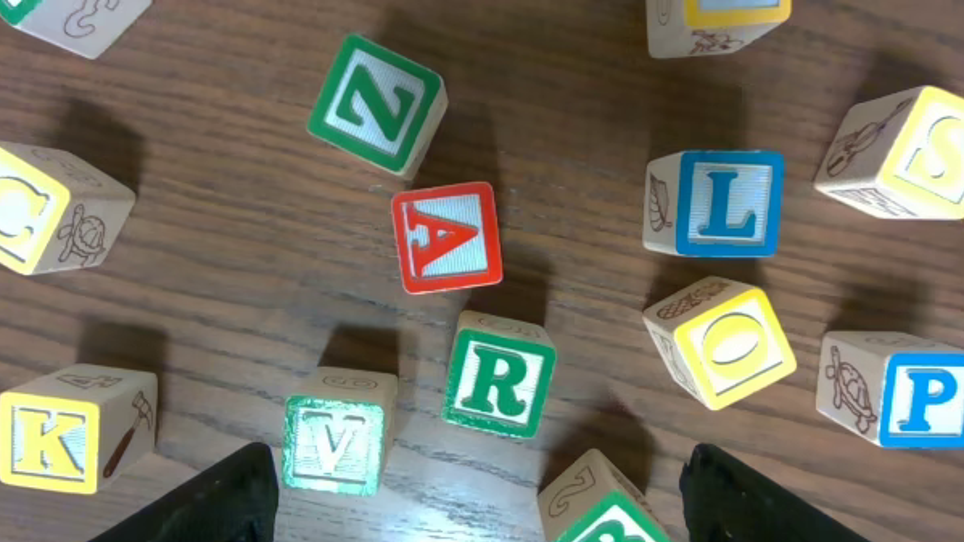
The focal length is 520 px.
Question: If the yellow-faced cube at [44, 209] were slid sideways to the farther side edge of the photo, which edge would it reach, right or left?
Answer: right

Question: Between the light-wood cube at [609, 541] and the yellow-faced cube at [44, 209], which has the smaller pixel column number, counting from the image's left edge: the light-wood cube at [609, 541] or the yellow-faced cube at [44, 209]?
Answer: the yellow-faced cube

